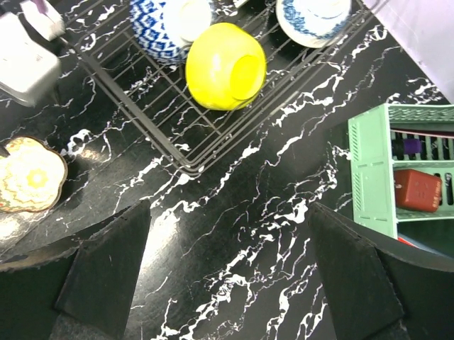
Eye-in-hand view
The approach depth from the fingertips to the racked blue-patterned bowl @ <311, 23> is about 0.351 meters.
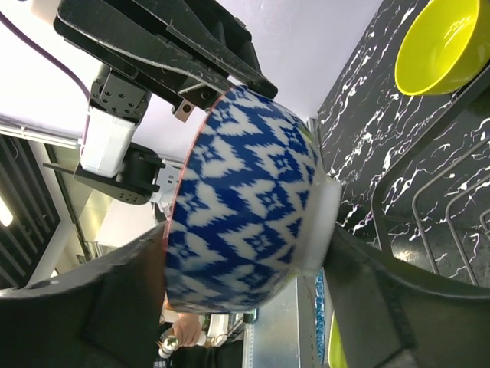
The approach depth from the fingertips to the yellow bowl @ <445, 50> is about 0.272 meters.
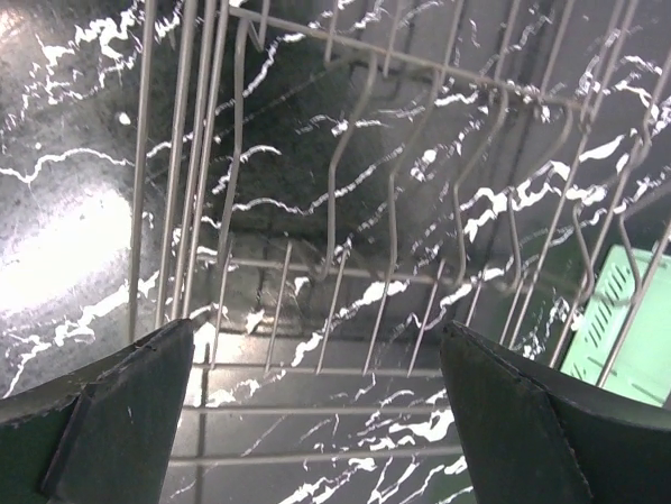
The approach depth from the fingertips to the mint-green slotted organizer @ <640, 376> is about 0.052 meters.
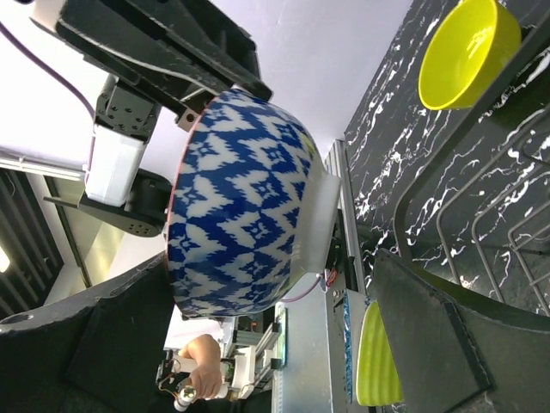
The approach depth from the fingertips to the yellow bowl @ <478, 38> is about 0.297 meters.
